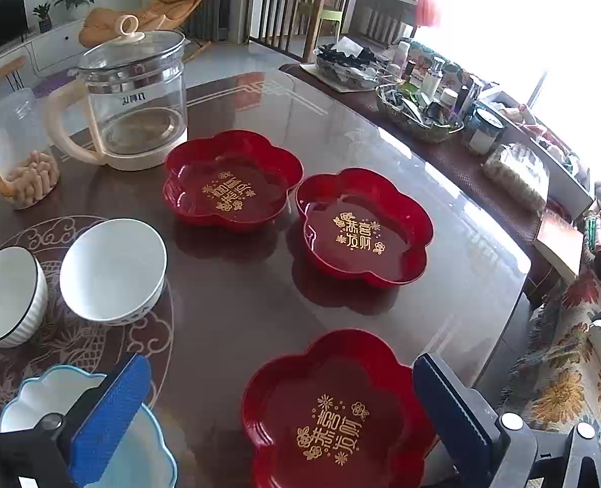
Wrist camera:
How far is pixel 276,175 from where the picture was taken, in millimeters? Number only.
415
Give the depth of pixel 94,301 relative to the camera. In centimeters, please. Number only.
25.3
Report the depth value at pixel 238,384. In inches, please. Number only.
10.3
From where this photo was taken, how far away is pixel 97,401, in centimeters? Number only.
6.5
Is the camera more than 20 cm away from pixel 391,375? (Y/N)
Y
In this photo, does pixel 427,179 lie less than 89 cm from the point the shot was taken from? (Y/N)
Y
